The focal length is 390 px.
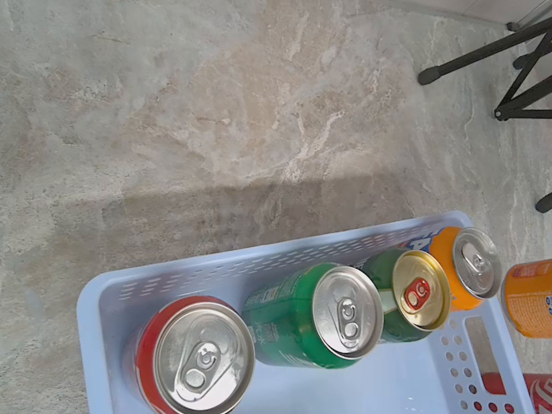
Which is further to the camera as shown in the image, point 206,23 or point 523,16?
point 523,16

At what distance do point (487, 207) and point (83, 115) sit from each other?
48.0 centimetres

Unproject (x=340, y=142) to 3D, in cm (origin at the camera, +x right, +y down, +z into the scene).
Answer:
(7.0, -6.4, 42.4)

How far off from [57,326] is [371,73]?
41.3 centimetres

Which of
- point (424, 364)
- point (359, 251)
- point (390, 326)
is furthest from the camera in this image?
point (424, 364)

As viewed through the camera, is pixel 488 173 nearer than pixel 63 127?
No

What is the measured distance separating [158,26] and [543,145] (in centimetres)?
58.9

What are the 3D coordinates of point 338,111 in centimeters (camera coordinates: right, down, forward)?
(6.9, -9.9, 43.6)

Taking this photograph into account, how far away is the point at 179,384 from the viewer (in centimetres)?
18.2

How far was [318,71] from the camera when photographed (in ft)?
1.444

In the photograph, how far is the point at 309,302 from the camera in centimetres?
22.8

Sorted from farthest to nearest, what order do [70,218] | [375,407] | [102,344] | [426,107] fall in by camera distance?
[426,107] → [375,407] → [70,218] → [102,344]

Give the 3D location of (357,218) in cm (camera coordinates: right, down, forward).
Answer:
(8.5, 1.3, 40.5)

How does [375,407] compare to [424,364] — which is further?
[424,364]

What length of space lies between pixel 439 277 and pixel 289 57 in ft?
0.886

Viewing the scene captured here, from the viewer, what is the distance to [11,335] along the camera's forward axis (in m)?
0.250

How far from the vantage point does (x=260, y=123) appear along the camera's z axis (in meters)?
0.384

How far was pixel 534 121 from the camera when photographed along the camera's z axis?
2.022 feet

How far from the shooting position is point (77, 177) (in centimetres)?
29.6

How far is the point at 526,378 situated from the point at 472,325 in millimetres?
68

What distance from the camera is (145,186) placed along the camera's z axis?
0.317 meters

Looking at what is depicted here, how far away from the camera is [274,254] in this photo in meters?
0.265

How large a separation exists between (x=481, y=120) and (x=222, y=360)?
519 mm
